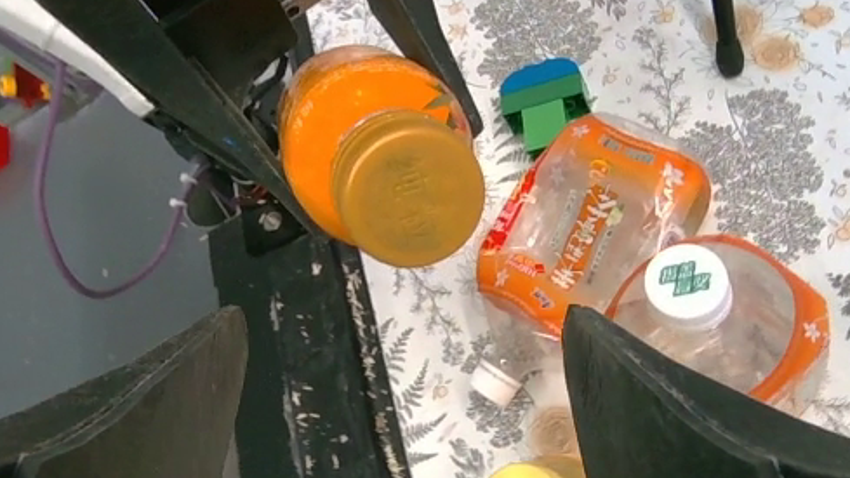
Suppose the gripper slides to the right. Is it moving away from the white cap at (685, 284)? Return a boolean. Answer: false
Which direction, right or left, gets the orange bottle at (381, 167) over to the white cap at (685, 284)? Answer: right
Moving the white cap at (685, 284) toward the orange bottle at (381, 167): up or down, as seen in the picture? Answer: up
